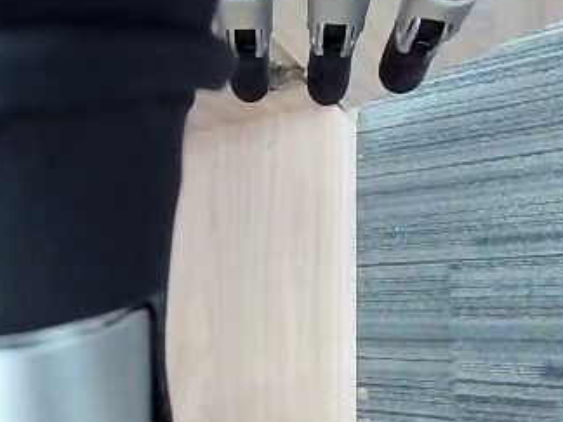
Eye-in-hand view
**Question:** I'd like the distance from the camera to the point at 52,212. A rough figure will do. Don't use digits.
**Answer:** Five centimetres

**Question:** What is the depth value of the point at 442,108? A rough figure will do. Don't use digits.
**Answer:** Sixty-eight centimetres

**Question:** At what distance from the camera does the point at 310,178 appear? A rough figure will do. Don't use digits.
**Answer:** Sixty-nine centimetres

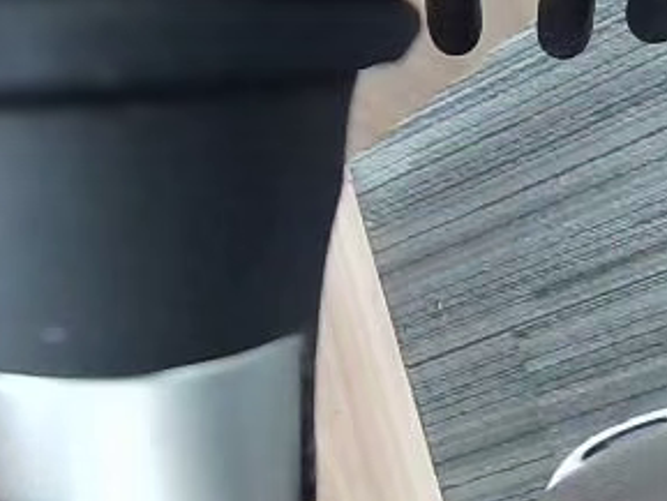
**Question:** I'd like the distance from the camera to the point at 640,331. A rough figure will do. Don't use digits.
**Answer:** Fifty-seven centimetres

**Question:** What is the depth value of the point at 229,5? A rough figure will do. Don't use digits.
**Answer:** Five centimetres

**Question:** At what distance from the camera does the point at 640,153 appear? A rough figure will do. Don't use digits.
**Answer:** Fifty-eight centimetres

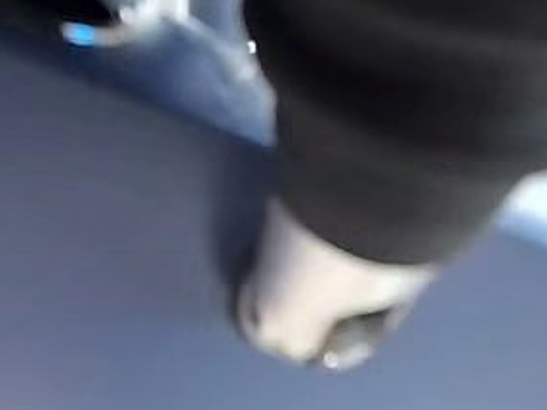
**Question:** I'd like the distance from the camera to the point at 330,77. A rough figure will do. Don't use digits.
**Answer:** Seven centimetres

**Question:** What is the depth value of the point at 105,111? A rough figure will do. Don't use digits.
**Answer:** Eight centimetres

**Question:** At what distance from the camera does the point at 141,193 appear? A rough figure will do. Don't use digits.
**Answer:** Nine centimetres

